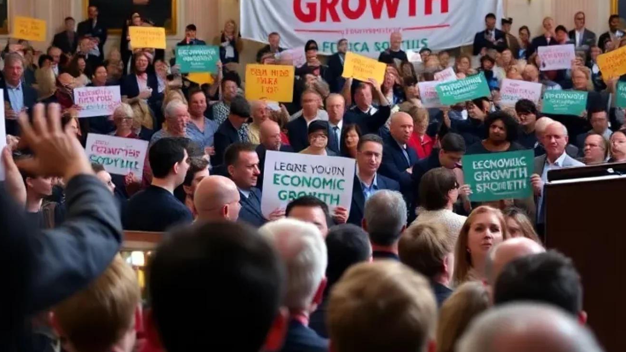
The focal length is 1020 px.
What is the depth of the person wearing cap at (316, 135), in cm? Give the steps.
Opposite edges: (299, 152), (334, 152)
True size ≈ 25.9 cm
Size in pixels = 334 − 299 = 35 px
Depth = focal length × true size / size in pixels = 1020 × 25.9 / 35 = 754.8 cm
